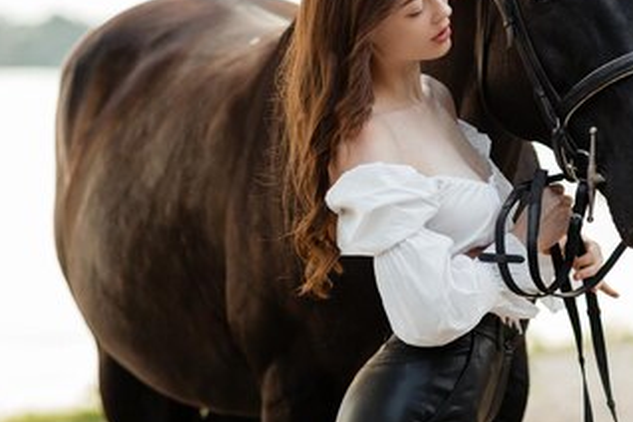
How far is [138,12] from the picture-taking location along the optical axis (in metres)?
3.99

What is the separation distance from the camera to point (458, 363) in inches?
73.5

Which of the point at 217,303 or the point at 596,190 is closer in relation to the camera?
the point at 596,190

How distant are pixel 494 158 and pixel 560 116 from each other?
0.29m

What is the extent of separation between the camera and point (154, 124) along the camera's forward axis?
325 cm

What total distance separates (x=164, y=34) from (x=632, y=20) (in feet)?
6.44

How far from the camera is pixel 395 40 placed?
1.95 meters

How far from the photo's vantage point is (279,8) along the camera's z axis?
3926mm

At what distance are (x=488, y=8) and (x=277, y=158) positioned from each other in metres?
0.47

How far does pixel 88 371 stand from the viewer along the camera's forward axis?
1032 centimetres

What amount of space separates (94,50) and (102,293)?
0.89 meters

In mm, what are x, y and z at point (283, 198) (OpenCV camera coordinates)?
(-54, -21, 2371)

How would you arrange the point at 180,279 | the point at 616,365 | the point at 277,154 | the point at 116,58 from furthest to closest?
1. the point at 616,365
2. the point at 116,58
3. the point at 180,279
4. the point at 277,154

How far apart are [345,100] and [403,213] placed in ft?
0.62

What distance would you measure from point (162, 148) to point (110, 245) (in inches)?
11.4

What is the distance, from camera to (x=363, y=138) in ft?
6.33

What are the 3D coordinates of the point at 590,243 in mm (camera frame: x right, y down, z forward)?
(386, 46, 2018)

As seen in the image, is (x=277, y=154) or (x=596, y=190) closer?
(x=596, y=190)

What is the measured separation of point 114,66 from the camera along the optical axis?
12.6 feet

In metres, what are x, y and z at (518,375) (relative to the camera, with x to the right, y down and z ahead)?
(0.35, 0.28, 2.48)

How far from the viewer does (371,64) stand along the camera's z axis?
199 cm

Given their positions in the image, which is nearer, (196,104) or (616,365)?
(196,104)

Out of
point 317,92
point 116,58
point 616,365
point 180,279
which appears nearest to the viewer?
point 317,92
